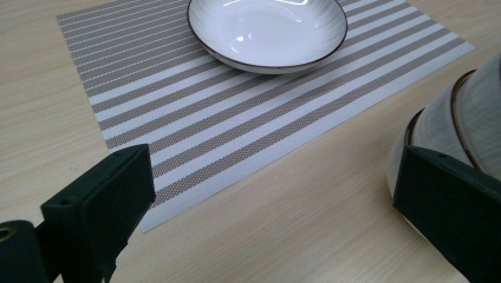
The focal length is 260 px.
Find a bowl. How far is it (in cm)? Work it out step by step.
Location: (268, 37)
Opposite edges: (196, 37), (344, 37)
Apparent span = 344 - 196 = 148 px
True span ≈ 16.1 cm
Distance from the camera = focal length · true span / apparent span = 260 · 16.1 / 148 = 28.3 cm
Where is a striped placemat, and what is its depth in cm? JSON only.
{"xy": [221, 118], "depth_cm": 24.8}
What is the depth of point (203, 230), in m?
0.195
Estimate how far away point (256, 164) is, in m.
0.226
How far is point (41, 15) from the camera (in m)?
0.313
